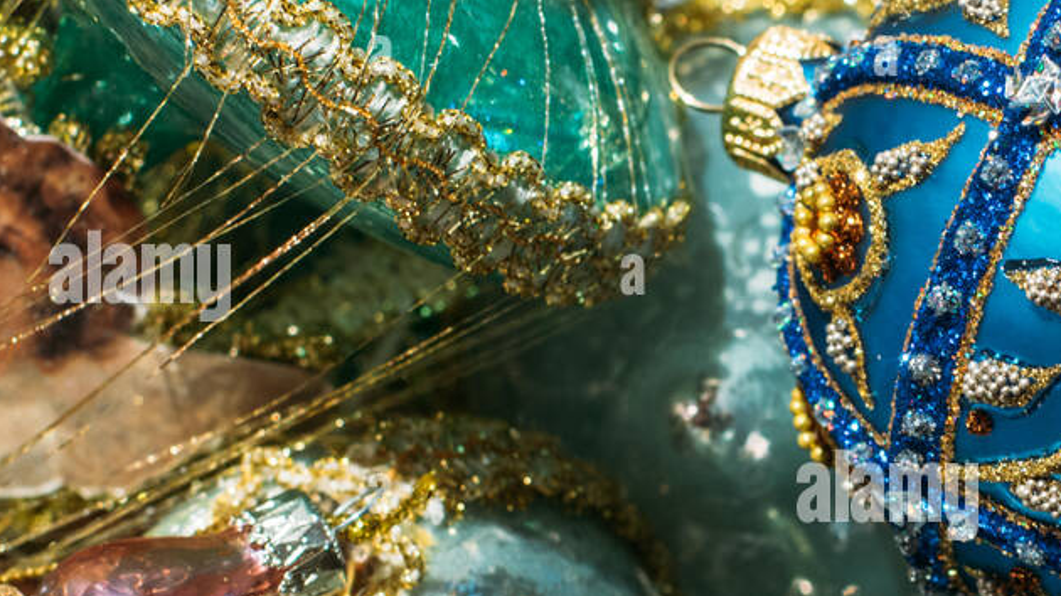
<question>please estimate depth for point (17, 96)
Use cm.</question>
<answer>29.2</answer>
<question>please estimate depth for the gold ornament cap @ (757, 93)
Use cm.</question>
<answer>29.2</answer>
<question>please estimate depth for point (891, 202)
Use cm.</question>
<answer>27.4</answer>
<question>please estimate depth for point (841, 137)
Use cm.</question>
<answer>28.1</answer>
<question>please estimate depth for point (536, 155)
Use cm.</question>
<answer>27.6</answer>
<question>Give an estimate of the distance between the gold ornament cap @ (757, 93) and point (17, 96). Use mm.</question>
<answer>72</answer>
